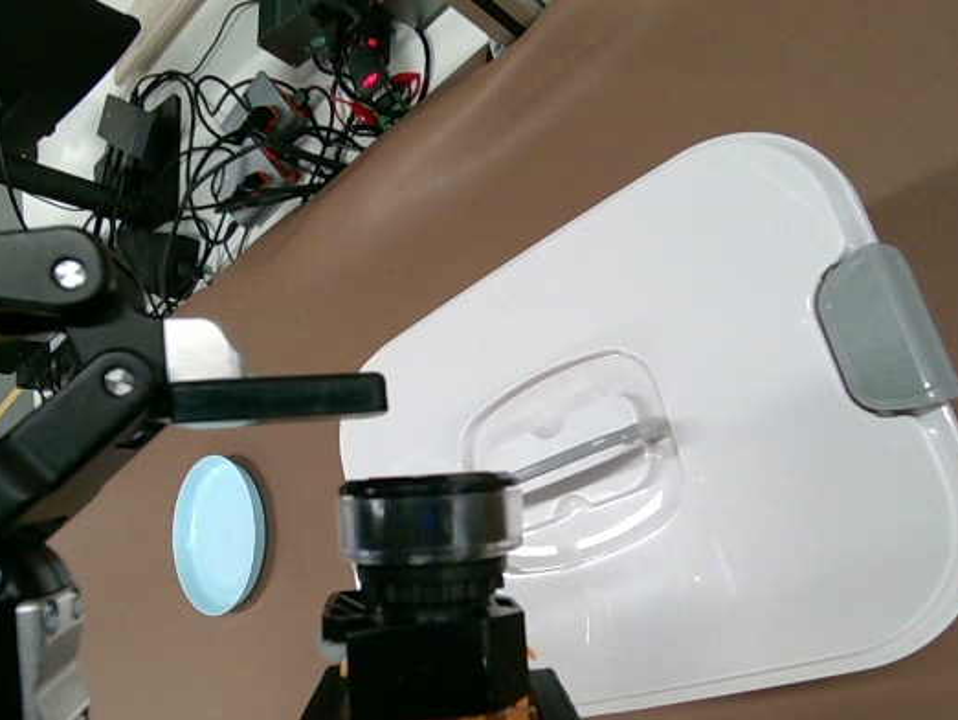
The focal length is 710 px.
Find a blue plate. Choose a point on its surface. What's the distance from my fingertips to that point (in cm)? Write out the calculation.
Where the fingertips would meet: pixel (443, 702), depth ~ 16.4 cm
Blue plate: pixel (219, 518), depth ~ 83.1 cm
Ahead = object depth - fingertip depth = 83.1 - 16.4 = 66.7 cm
Right of the fingertips ~ -30.8 cm
Down from the fingertips ~ 2.8 cm
Straight-line distance = sqrt(ahead**2 + right**2 + down**2) = sqrt(66.7**2 + (-30.8)**2 + 2.8**2) = 73.5 cm
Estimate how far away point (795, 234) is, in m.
0.286
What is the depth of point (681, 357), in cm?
31.5
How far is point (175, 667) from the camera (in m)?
0.881
